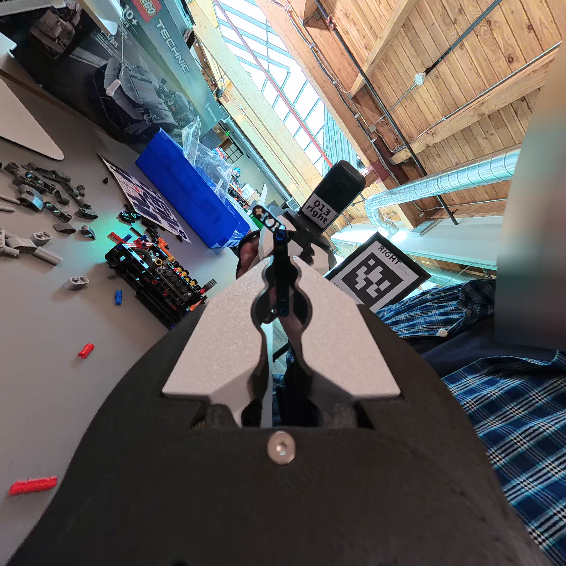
Estimate how far from the lens the surface at (393, 32) is. I need it in meters. Number only.
2.66
I want the one farther from the camera, the surface at (422, 138) or the surface at (279, 379).
surface at (422, 138)
Could you estimate how far the surface at (436, 245) is from the camera, in meters? Number only.
3.44
Is the gap between the camera and the surface at (15, 147) smaller than 0.13 metres?
no
Guess how far the surface at (524, 6) is from the lens. I need it in meters. Number only.
1.82
